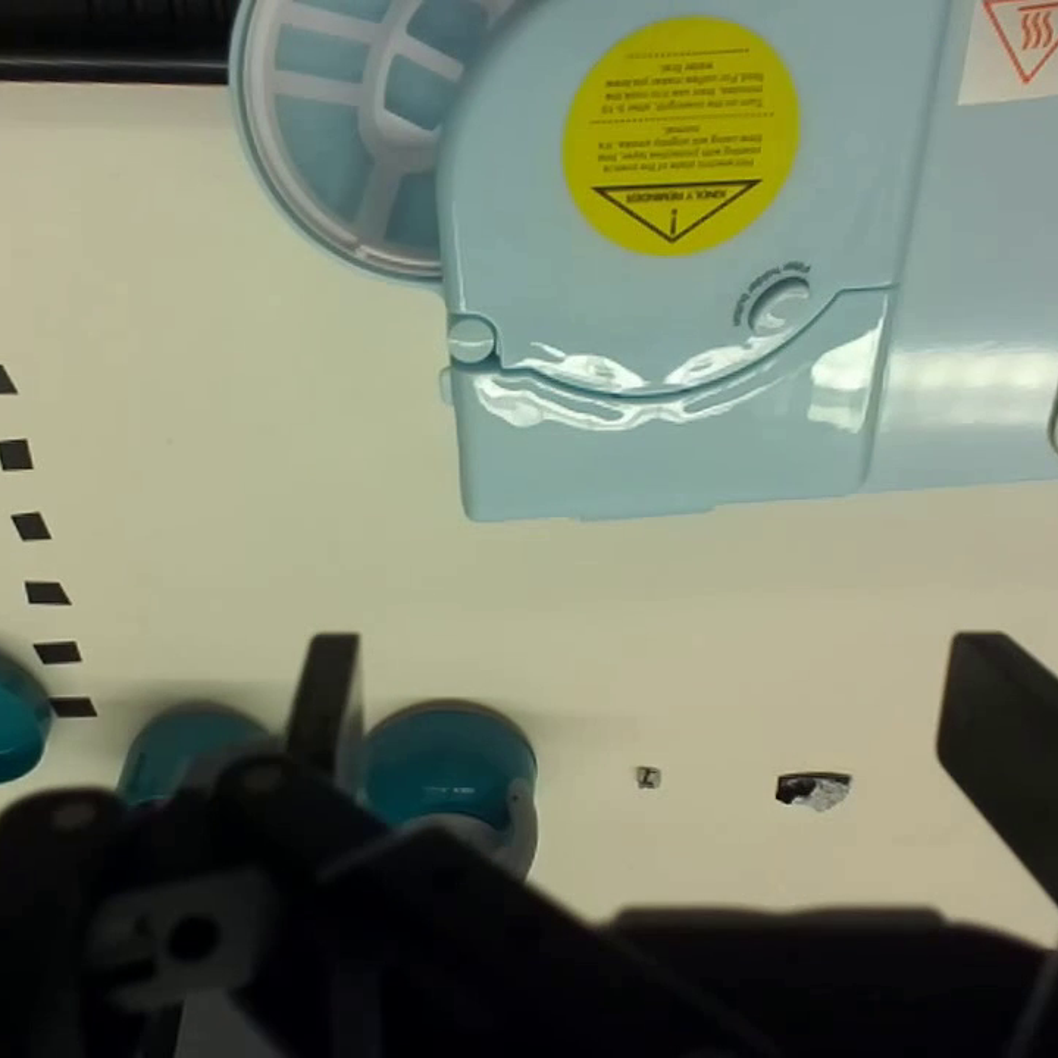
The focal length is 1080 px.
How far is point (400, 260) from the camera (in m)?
0.344
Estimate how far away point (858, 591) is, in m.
0.673
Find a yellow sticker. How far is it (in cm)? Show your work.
Pixel: (682, 137)
Edge pixels: (563, 137), (798, 137)
Size in pixels = 798 − 563 = 235 px
Physical size ≈ 6.5 cm
Depth = focal length × physical size / size in pixels = 1080 × 6.5 / 235 = 29.9 cm
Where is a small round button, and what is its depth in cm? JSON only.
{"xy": [783, 304], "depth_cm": 32.8}
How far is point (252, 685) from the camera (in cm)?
72.7
